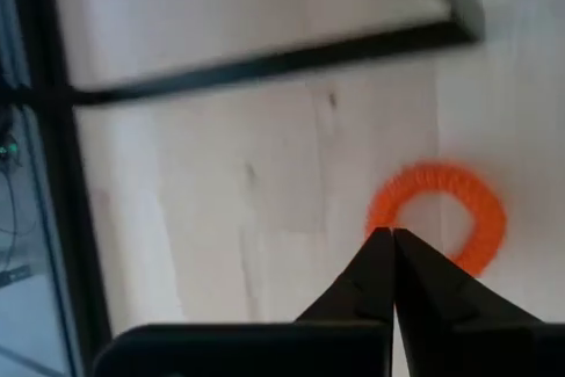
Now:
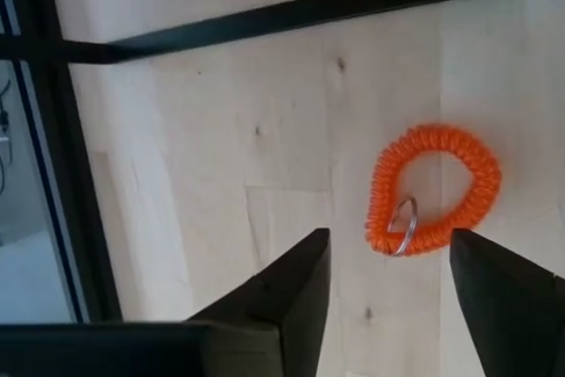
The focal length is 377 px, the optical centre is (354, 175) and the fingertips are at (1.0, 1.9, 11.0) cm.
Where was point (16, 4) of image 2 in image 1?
[28, 51]
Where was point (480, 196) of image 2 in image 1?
[485, 241]
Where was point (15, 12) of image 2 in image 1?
[26, 59]
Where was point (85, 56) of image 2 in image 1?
[87, 98]
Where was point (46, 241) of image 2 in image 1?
[47, 284]
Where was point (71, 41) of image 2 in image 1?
[75, 87]
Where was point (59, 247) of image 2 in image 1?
[56, 291]
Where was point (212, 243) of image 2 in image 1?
[206, 287]
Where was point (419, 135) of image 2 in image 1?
[415, 173]
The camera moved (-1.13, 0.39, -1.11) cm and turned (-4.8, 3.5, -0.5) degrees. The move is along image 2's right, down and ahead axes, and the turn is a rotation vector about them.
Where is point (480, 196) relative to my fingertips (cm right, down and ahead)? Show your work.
Same point in image 1: (485, 241)
Lens distortion: small
Corrected for the turn = (485, 241) rotated by (4.8, -3.5, 0.5) degrees = (458, 209)
Parallax in x = 458 - 480 = -22 px
Pixels from centre = 458 - 354 = 104 px
Depth = (focal length × move right - pixels from centre × move ahead) / parallax = (377 × (-1.13) - 104 × (-1.11)) / (-22) = (-426.01 - (-115.44)) / (-22) = -310.57 / (-22) = 14.1 cm
Right of the camera = (x - centre x) × depth / focal length = (480 - 354) × 14.1 / 377 = 4.7 cm
Down from the camera = (y - centre y) × depth / focal length = (196 - 175) × 14.1 / 377 = 0.8 cm
From the fingertips = (right, down, depth) - fingertips = (4.7, 0.8, 14.1) - (1.0, 1.9, 11.0) = (3.7, -1.1, 3.1) cm
Is that point where the fingertips would close? no
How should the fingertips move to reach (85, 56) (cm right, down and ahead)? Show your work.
Same point in image 1: (87, 98)
Lens distortion: small
Corrected for the turn = (87, 98) rotated by (4.8, -3.5, 0.5) degrees = (45, 57)
Parallax in x = 45 - 85 = -40 px
Pixels from centre = 45 - 354 = -309 px
Depth = (focal length × move right - pixels from centre × move ahead) / parallax = (377 × (-1.13) - (-309) × (-1.11)) / (-40) = (-426.01 - 342.99) / (-40) = -769 / (-40) = 19.2 cm
Right of the camera ≈ -13.9 cm
Down from the camera ≈ -6.2 cm
From the fingertips = (right, down, depth) - fingertips = (-13.9, -6.2, 19.2) - (1.0, 1.9, 11.0) = (-14.9, -8.1, 8.2) cm
Is that point where the fingertips would close? no
